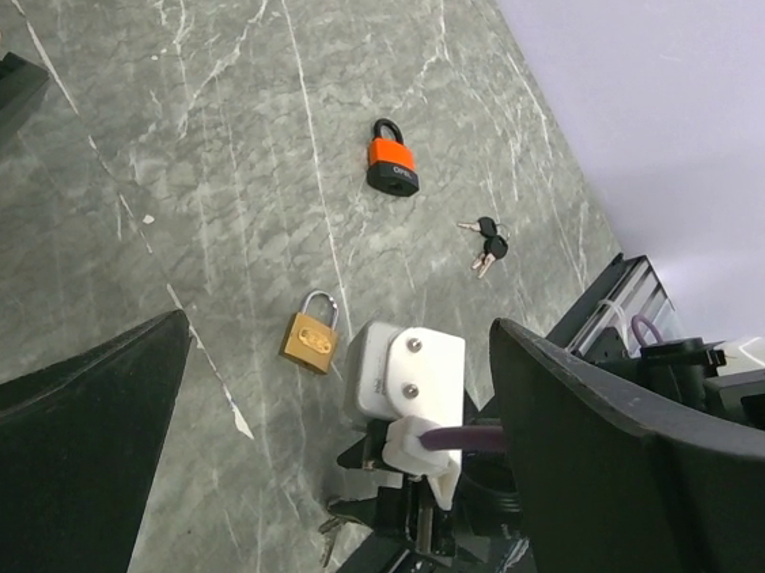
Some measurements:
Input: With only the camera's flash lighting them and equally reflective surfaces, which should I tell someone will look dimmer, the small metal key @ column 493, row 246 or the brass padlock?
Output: The small metal key
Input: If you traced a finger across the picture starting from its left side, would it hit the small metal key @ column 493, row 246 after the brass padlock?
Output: Yes
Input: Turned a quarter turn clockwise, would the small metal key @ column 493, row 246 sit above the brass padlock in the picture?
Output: No
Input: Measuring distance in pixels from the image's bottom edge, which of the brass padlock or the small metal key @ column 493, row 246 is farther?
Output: The small metal key
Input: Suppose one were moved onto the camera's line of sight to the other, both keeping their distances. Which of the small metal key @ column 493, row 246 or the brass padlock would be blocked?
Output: The small metal key
